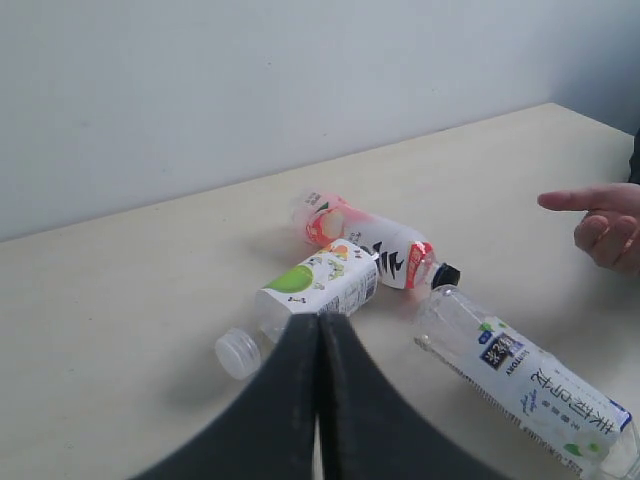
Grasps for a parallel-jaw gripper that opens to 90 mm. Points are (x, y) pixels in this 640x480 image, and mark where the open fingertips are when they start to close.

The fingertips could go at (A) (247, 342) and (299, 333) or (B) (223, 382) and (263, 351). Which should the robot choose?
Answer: B

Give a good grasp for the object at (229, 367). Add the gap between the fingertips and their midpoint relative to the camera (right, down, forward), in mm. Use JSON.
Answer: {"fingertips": [[213, 383], [263, 343]], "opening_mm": 57, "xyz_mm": [-68, 126, 430]}

